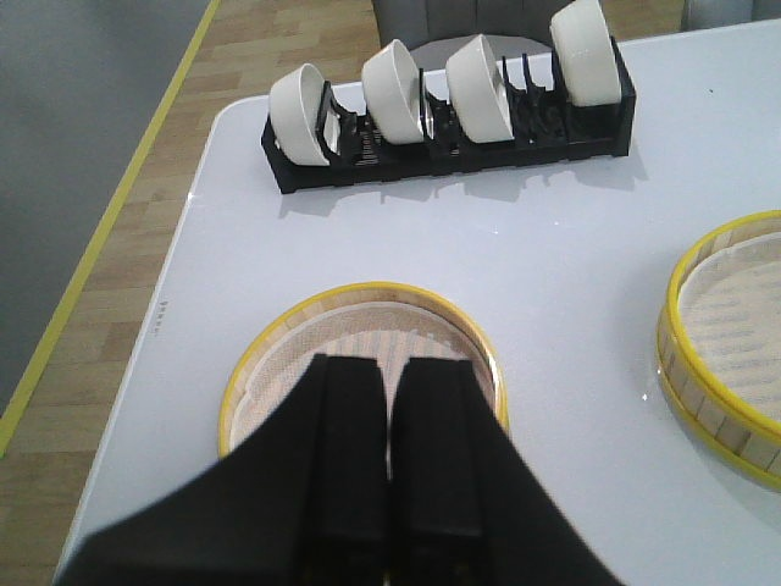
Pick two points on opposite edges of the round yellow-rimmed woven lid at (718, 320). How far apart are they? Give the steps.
True size: about 17.7 cm
Endpoints: (718, 228), (718, 452)
Apparent size = 452 - 228 = 224 px
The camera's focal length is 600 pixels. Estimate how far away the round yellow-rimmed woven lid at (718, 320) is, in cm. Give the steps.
Depth = focal length * true size / apparent size = 600 * 17.7 / 224 = 47.4 cm
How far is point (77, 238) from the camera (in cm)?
189.0
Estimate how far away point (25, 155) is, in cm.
173.5
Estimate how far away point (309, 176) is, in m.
0.711
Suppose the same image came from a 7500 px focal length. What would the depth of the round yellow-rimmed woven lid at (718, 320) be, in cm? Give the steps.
Depth = focal length * true size / apparent size = 7500 * 17.7 / 224 = 592.6 cm
